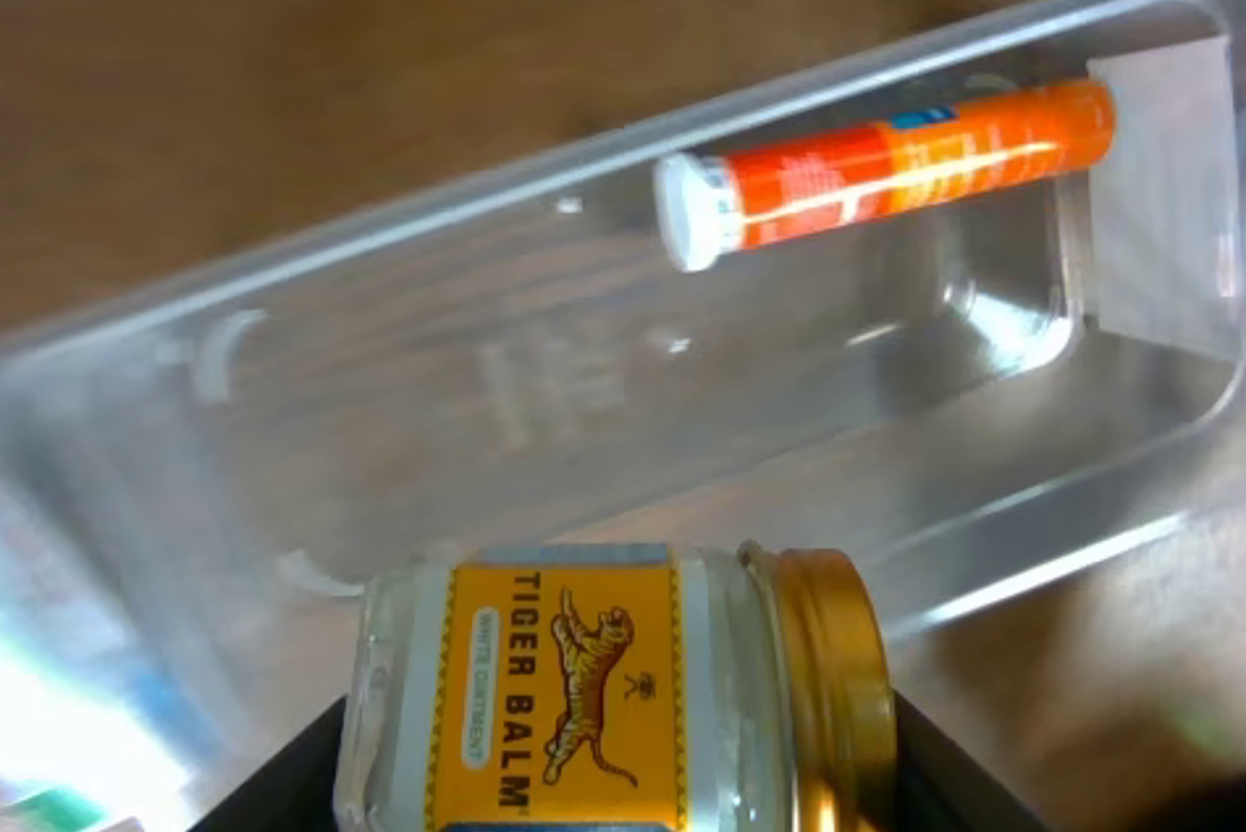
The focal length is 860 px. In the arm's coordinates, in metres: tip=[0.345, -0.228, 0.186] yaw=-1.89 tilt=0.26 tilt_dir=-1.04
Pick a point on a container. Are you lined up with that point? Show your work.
Container: pixel (620, 725)
Where the gripper would land: (523, 385)
Gap right in the image ~ -0.004 m
Gap up in the image ~ 0.016 m, after correcting for the viewing angle (in raw pixels, the point is below the landing spot)
Image right, in the arm's axes = (cos(yaw), sin(yaw)) = (cos(-1.89), sin(-1.89)) = (-0.314, -0.949)
Image up, in the arm's axes = (-sin(yaw), cos(yaw)) = (0.949, -0.314)
Move = gap right * image right + gap up * image up = -0.004 * (-0.314, -0.949) + 0.016 * (0.949, -0.314) = (0.016, -0.001) m
Goal = tip + move = (0.345, -0.228) + (0.016, -0.001) = (0.361, -0.229) m
Distance to move = sqrt(0.016**2 + (-0.001)**2) = 0.016 m
Lined up (within 0.02 m)? 0.016 < 0.02, so yes
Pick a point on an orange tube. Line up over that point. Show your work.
Orange tube: pixel (756, 198)
Where the gripper would land: (523, 385)
Gap right in the image ~ 0.065 m
Gap up in the image ~ 0.061 m
Image right, in the arm's axes = (cos(yaw), sin(yaw)) = (cos(-1.89), sin(-1.89)) = (-0.314, -0.949)
Image up, in the arm's axes = (-sin(yaw), cos(yaw)) = (0.949, -0.314)
Move = gap right * image right + gap up * image up = 0.065 * (-0.314, -0.949) + 0.061 * (0.949, -0.314) = (0.037, -0.081) m
Goal = tip + move = (0.345, -0.228) + (0.037, -0.081) = (0.382, -0.309) m
Distance to move = sqrt(0.037**2 + (-0.081)**2) = 0.089 m
Lined up before moving (within 0.02 m)? 0.089 >= 0.02, so no
